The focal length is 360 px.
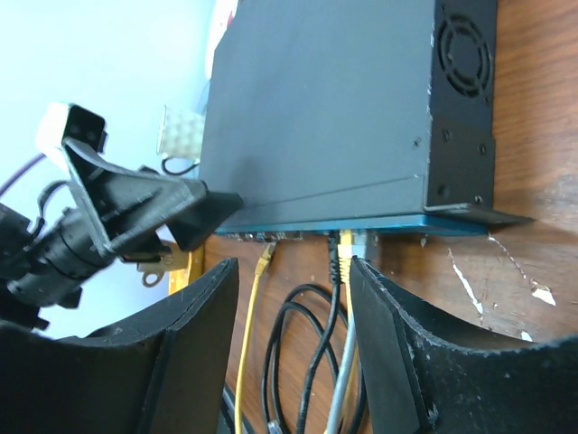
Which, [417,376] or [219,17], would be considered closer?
[417,376]

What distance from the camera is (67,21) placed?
64.4cm

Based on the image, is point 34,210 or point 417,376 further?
point 34,210

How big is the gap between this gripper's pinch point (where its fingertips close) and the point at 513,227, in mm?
96

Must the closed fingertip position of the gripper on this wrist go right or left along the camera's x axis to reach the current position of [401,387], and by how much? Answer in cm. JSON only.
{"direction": "right", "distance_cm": 2.4}

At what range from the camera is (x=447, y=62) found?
151mm

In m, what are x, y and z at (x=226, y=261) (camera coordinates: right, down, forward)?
(-0.027, 0.015, 0.137)

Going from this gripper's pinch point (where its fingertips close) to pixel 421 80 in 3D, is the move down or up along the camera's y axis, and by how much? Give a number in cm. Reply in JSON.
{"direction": "up", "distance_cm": 7.9}

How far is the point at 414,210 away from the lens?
5.69 inches

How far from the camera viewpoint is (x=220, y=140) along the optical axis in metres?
0.444

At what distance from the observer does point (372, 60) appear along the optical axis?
18.4 centimetres

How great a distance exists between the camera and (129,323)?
3.15 inches

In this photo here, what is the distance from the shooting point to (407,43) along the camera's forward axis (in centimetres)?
16.1

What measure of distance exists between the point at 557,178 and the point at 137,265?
0.649 m

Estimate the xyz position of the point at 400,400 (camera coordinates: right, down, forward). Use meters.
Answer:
(0.023, 0.038, 0.076)

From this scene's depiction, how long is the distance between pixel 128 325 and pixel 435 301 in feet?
0.498

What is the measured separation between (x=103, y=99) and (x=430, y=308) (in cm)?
76.4

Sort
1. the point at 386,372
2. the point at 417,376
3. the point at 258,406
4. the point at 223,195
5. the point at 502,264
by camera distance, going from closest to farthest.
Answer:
the point at 417,376, the point at 386,372, the point at 502,264, the point at 223,195, the point at 258,406

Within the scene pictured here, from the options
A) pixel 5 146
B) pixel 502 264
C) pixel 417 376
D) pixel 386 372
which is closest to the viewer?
pixel 417 376

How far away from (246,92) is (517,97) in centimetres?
28.0

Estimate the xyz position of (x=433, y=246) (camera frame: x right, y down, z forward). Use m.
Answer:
(0.073, 0.013, 0.188)

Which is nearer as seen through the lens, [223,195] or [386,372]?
[386,372]

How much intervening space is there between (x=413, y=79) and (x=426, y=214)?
61mm

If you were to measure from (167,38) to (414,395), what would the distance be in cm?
82.8

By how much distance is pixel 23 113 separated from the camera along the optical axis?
0.628m

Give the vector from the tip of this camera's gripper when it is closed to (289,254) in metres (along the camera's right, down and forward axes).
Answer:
(-0.005, 0.012, 0.185)

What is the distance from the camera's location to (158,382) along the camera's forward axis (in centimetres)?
6.4
